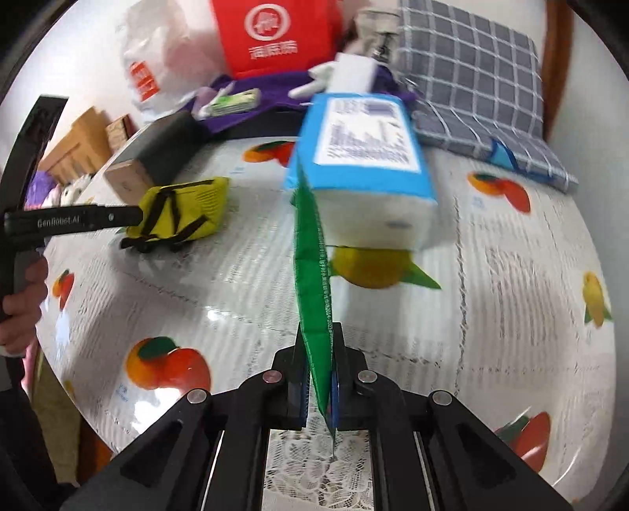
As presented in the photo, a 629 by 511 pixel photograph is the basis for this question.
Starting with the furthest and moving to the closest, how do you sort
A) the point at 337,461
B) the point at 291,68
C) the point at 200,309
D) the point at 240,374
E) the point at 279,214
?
1. the point at 291,68
2. the point at 279,214
3. the point at 200,309
4. the point at 240,374
5. the point at 337,461

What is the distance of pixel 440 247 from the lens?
0.544ft

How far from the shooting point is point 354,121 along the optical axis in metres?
0.161

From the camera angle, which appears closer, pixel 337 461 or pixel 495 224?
pixel 337 461

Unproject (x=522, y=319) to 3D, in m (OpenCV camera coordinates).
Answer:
(0.147, 0.038, 0.128)

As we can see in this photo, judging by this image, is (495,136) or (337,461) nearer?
(337,461)

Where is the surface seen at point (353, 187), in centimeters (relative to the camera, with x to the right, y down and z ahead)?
(1.8, -4.3, 12.5)

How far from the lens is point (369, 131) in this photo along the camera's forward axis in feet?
0.499

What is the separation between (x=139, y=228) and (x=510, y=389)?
33.0cm

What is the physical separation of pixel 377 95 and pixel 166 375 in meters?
0.300

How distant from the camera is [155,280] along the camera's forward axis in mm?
172

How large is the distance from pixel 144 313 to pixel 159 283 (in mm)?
29

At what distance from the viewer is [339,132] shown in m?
0.153

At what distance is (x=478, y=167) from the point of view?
213mm

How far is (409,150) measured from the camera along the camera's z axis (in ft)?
0.455

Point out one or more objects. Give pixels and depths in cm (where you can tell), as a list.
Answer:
- green packet [312,283]
- tissue pack [365,157]: 13.6 cm
- table [491,314]: 13.4 cm

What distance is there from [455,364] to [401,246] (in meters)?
0.088

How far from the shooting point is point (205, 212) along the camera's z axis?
0.184 meters
